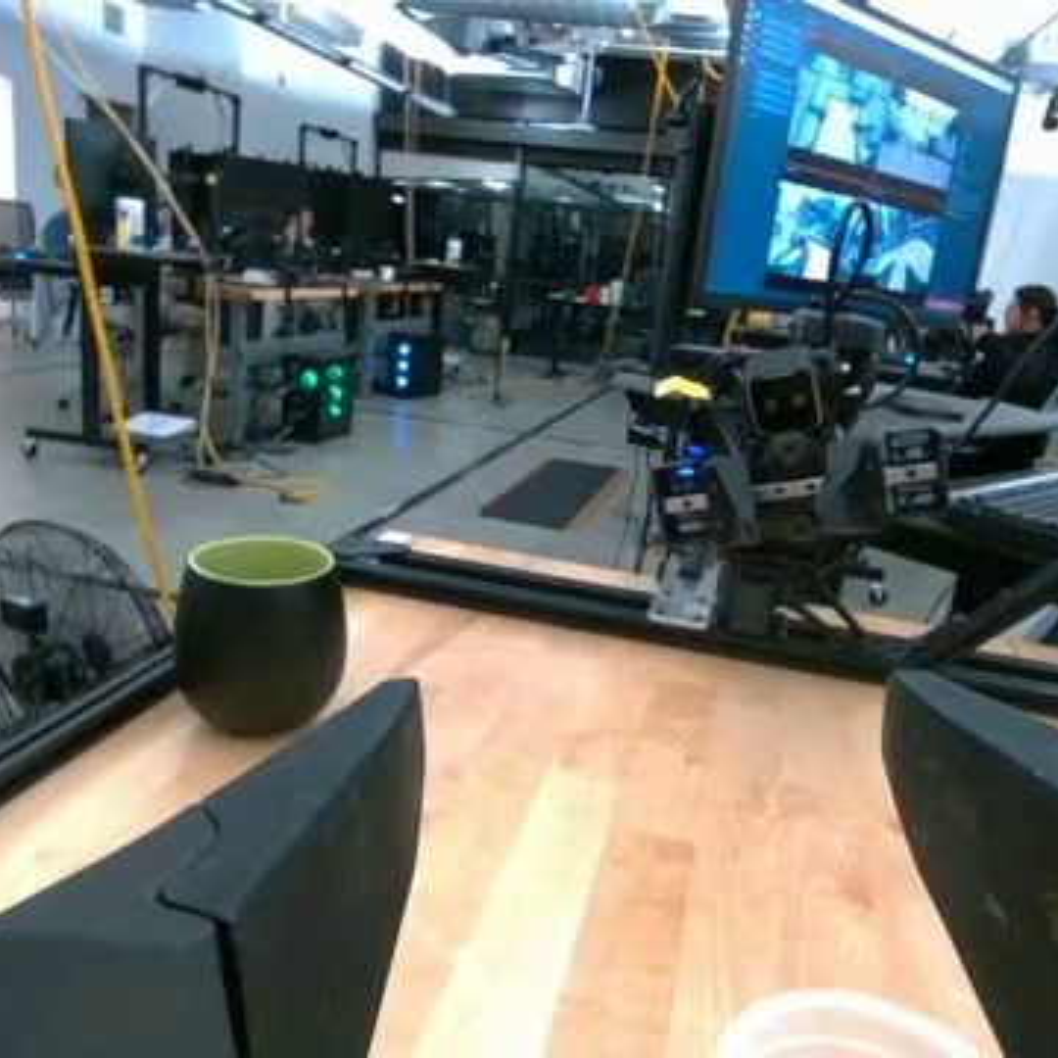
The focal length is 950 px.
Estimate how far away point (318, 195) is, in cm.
492.2
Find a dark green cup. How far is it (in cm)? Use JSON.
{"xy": [263, 624], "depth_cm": 53.7}
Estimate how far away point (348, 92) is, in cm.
570.9
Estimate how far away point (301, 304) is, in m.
4.701
